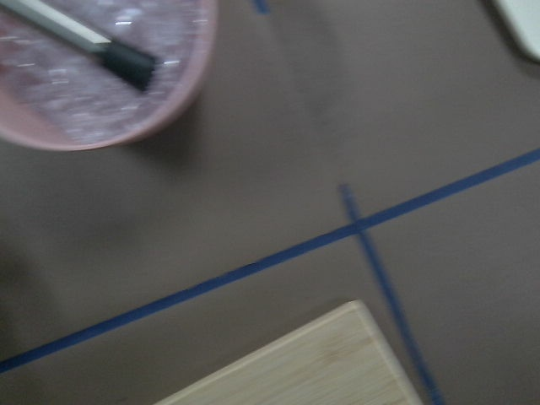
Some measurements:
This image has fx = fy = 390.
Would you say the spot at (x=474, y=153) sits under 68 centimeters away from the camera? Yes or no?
yes
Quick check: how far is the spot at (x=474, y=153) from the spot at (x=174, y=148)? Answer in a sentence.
distance from the spot at (x=474, y=153) to the spot at (x=174, y=148) is roughly 27.9 centimeters
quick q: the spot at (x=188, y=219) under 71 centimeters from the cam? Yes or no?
yes
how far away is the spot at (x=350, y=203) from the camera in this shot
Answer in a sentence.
The camera sees the spot at (x=350, y=203) at a depth of 36.4 centimeters.
